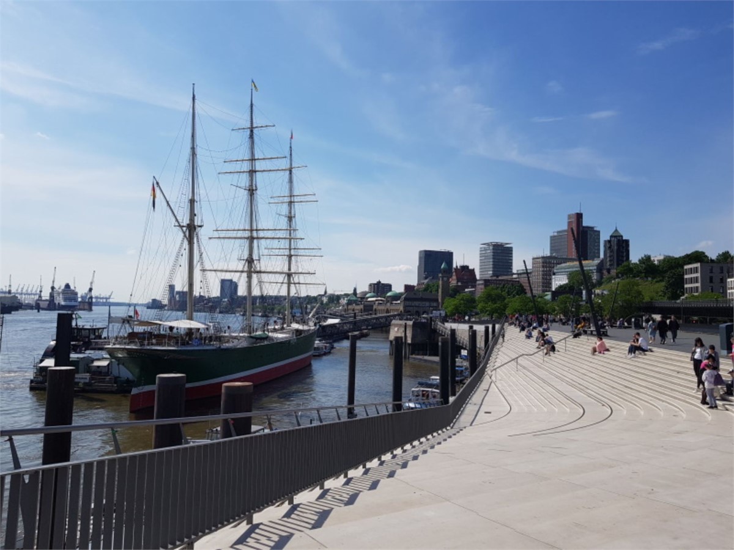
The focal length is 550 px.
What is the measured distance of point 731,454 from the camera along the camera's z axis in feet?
32.5

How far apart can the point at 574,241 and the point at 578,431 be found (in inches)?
931

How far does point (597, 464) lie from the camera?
367 inches

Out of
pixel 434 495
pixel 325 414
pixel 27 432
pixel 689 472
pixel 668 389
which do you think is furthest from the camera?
pixel 325 414

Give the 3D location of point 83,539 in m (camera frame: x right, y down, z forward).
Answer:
(-2.20, 2.05, 4.25)

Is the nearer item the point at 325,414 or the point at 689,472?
the point at 689,472

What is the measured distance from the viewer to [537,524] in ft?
19.7

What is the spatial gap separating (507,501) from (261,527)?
3.12 metres

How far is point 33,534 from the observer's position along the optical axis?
3943 millimetres

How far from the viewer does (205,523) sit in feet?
17.9

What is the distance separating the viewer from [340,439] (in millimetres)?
8812

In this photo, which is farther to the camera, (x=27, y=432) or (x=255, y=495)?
(x=255, y=495)

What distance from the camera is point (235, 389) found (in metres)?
8.30

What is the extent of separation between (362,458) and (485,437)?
17.1 ft

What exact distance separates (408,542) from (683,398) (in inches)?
592

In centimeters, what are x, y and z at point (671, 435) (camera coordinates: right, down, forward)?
(673, 355, 1211)

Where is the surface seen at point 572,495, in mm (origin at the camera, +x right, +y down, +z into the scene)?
(2707, 2917, 7227)

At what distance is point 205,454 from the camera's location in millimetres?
5457

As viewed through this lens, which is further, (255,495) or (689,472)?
(689,472)

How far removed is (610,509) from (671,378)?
15154 mm

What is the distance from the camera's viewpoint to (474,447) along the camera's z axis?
1199cm

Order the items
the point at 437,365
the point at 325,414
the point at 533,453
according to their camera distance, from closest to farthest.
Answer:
the point at 533,453, the point at 325,414, the point at 437,365

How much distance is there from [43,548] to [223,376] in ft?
130
